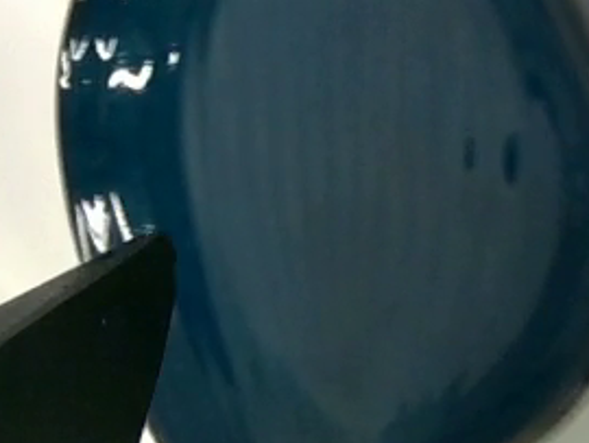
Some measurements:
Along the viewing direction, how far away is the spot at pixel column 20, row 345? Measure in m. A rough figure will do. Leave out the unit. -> 0.10
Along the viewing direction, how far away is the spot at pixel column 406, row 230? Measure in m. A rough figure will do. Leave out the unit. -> 0.15
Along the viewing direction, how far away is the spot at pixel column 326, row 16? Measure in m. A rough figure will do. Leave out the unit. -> 0.16
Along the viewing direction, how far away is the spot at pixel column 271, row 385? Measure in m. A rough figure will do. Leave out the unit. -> 0.19
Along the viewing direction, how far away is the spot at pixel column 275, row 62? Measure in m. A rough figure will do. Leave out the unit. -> 0.17
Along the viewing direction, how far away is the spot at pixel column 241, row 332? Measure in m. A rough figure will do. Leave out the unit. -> 0.19
